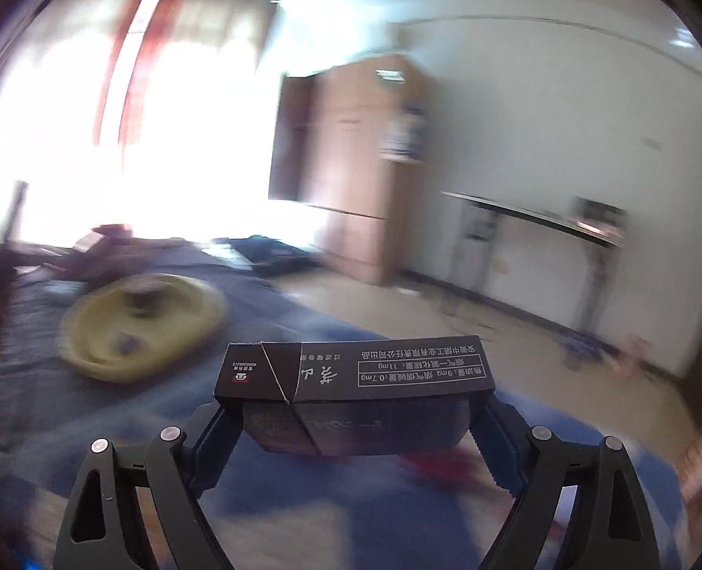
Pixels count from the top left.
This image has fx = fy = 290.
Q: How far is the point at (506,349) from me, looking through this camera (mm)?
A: 1290mm
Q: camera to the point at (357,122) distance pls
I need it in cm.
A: 168.3cm
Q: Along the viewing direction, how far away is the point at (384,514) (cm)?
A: 16.2cm
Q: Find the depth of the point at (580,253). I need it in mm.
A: 1306mm
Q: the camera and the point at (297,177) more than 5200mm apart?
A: no
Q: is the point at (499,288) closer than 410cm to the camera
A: yes
